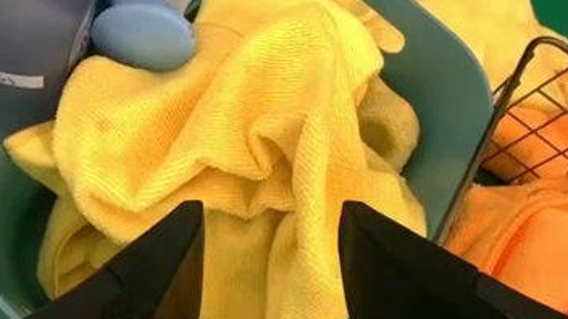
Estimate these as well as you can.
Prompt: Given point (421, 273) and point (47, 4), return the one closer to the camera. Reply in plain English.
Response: Weighing point (421, 273) against point (47, 4) for camera distance, the nearer is point (421, 273).

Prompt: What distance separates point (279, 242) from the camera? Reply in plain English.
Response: In this image, the depth of point (279, 242) is roughly 241 mm.

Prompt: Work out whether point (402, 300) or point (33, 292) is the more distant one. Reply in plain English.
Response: Ranking point (402, 300) and point (33, 292) by depth, the farther comes out as point (33, 292).

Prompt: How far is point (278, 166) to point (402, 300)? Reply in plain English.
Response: As the crow flies, point (278, 166) to point (402, 300) is 166 mm.

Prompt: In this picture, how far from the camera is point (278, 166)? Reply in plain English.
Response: The distance between the lens and point (278, 166) is 241 mm.

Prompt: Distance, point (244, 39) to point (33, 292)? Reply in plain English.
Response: The distance separating point (244, 39) and point (33, 292) is roughly 178 mm.

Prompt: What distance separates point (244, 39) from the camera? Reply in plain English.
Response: The camera sees point (244, 39) at a depth of 266 mm.

